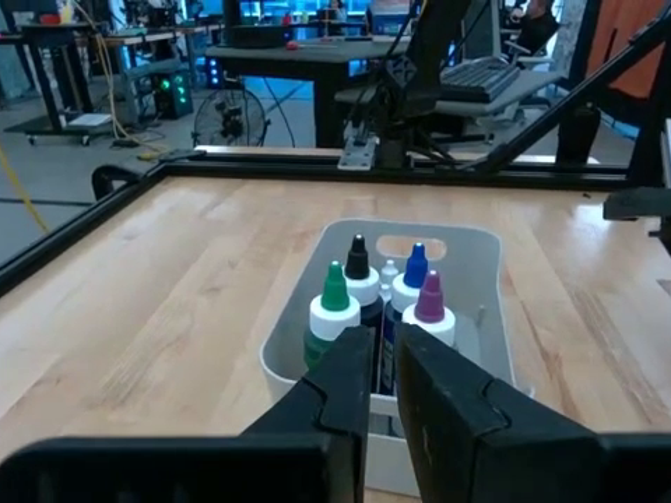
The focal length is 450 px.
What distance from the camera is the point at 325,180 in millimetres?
718

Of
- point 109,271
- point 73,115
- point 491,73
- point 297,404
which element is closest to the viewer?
point 297,404

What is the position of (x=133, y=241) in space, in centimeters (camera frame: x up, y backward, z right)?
(1.2, -54.3, -24.3)

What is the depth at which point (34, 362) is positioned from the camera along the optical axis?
0.36m

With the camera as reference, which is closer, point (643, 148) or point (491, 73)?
point (643, 148)

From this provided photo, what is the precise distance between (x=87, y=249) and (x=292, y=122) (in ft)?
9.66

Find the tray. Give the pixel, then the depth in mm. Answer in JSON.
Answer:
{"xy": [471, 252], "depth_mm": 376}

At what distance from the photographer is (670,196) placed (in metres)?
0.32

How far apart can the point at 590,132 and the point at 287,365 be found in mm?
686

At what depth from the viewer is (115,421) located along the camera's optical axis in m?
0.31

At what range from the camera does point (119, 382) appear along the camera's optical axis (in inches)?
13.37

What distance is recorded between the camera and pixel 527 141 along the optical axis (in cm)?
67.7

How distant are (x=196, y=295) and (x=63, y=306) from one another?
0.405ft

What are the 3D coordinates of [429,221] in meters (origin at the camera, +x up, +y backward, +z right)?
(0.039, -0.585, 0.121)

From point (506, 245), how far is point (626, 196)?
0.20 meters

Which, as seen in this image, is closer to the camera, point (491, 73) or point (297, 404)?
point (297, 404)

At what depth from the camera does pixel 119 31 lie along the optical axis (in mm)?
3822

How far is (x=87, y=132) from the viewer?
13.095ft
